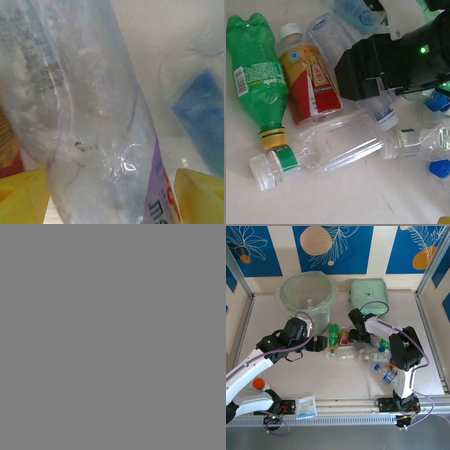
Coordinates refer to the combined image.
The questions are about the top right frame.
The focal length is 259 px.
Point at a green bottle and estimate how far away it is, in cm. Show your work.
Pixel: (257, 76)
Opposite edges: (244, 20), (276, 147)
Apparent size = √((276 − 244)² + (147 − 20)²) = 131 px
Physical size ≈ 15.4 cm
Distance from the camera = focal length × physical size ÷ apparent size = 259 × 15.4 ÷ 131 = 30.4 cm
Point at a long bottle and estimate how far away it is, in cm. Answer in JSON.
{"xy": [332, 145], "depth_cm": 31.0}
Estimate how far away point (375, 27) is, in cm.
41.0
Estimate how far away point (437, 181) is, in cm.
41.9
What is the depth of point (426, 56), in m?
0.24
